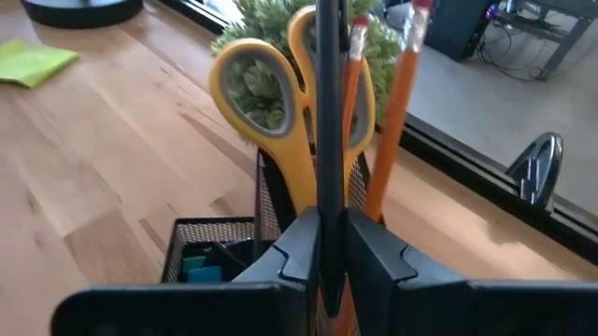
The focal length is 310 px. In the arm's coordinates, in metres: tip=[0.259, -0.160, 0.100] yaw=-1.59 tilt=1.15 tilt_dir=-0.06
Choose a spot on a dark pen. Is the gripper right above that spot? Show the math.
Dark pen: at (327, 112)
Where the gripper would land: (334, 220)
Offset right in the image ≈ -0.004 m
Offset up in the image ≈ 0.026 m
Image right, in the arm's axes = (cos(yaw), sin(yaw)) = (cos(-1.59), sin(-1.59)) = (-0.019, -1.000)
Image up, in the arm's axes = (-sin(yaw), cos(yaw)) = (1.000, -0.019)
Move = offset right · image right + offset up · image up = -0.004 · (-0.019, -1.000) + 0.026 · (1.000, -0.019) = (0.026, 0.004) m
New position = tip + move = (0.259, -0.160) + (0.026, 0.004) = (0.285, -0.156) m
Distance to move = √(0.026² + 0.004²) = 0.026 m
Lined up (within 0.02 m)? 0.026 ≥ 0.02, so no
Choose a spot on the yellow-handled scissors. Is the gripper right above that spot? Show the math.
Yellow-handled scissors: at (272, 104)
Where the gripper would land: (334, 220)
Offset right in the image ≈ -0.030 m
Offset up in the image ≈ 0.113 m
Image right, in the arm's axes = (cos(yaw), sin(yaw)) = (cos(-1.59), sin(-1.59)) = (-0.019, -1.000)
Image up, in the arm's axes = (-sin(yaw), cos(yaw)) = (1.000, -0.019)
Move = offset right · image right + offset up · image up = -0.030 · (-0.019, -1.000) + 0.113 · (1.000, -0.019) = (0.114, 0.028) m
New position = tip + move = (0.259, -0.160) + (0.114, 0.028) = (0.373, -0.132) m
Distance to move = √(0.114² + 0.028²) = 0.117 m
Lined up (within 0.02 m)? 0.117 ≥ 0.02, so no
